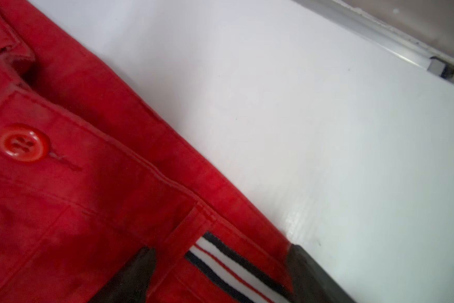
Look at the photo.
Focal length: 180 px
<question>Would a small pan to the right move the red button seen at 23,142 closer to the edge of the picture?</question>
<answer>Yes</answer>
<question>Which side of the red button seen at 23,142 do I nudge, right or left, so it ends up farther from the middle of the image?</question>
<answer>Right</answer>
